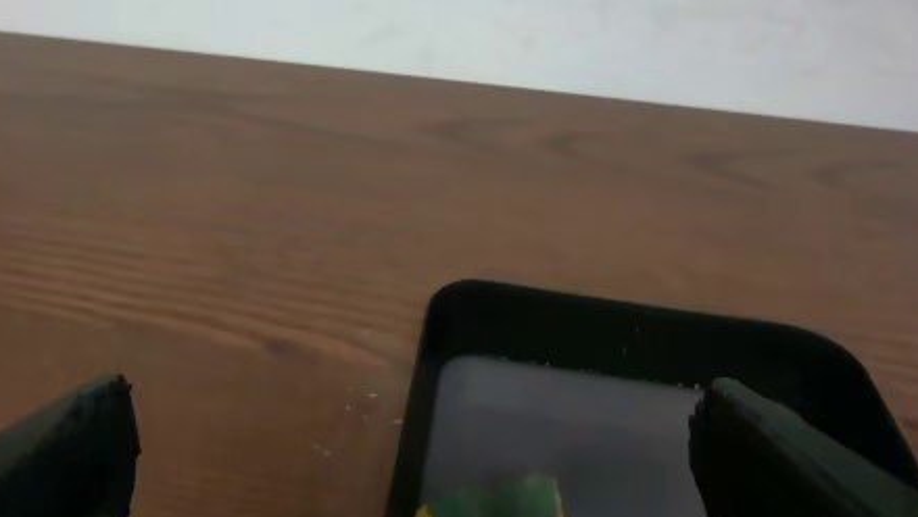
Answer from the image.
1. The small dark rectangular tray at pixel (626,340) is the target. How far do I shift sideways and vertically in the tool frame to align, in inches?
The gripper should go 3.8 inches to the right and 5.3 inches down.
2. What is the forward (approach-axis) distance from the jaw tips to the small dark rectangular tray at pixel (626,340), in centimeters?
That'd be 17.6 centimeters.
